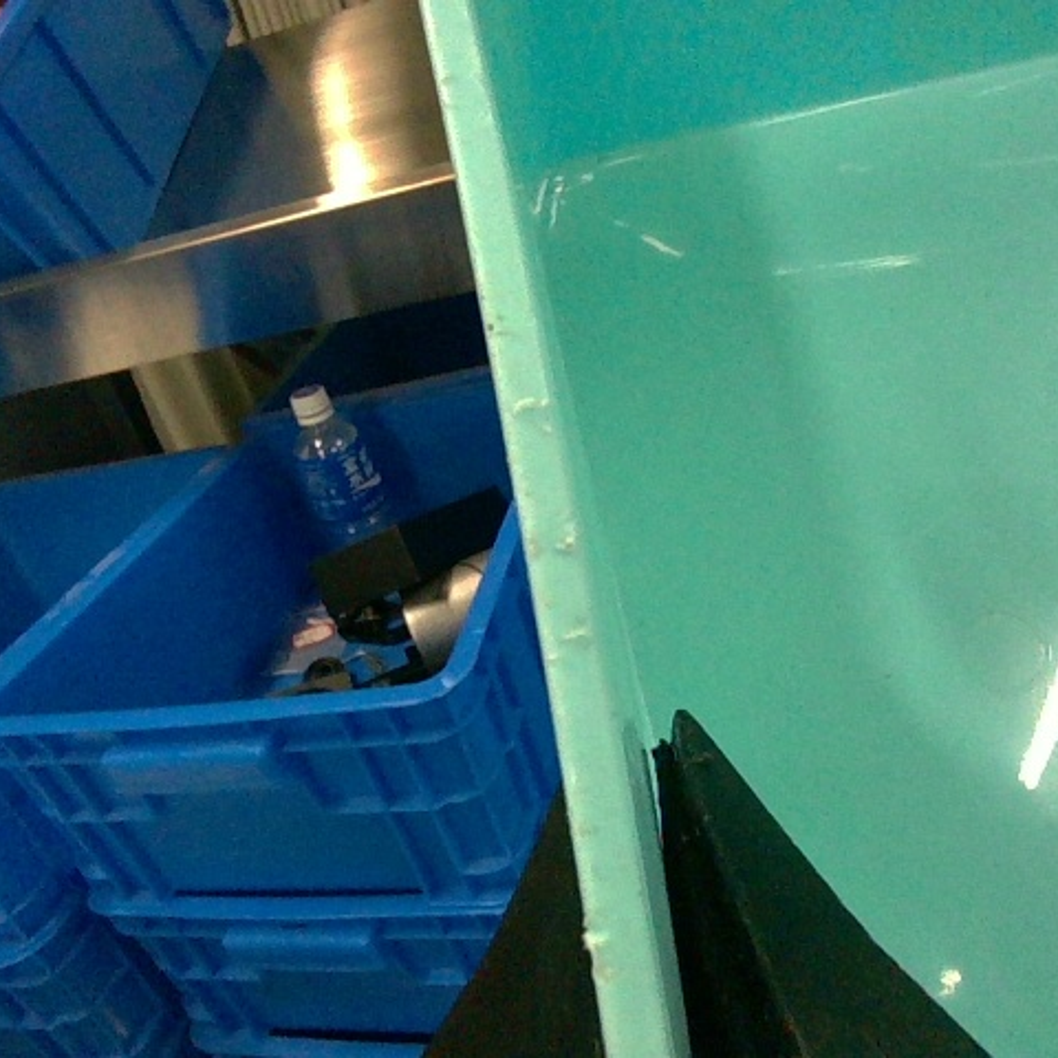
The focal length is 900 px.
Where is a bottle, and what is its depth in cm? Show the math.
Location: (344, 494)
Edge pixels: (303, 477), (364, 447)
Span in pixels = sqrt((364 - 303)**2 + (477 - 447)**2) = 68 px
True span ~ 5.7 cm
Distance = focal length * true span / span in pixels = 900 * 5.7 / 68 = 75.4 cm
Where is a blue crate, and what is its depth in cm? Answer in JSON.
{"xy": [188, 783], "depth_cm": 47.1}
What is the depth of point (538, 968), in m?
0.065
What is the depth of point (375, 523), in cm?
79.2
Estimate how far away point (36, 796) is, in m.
0.525
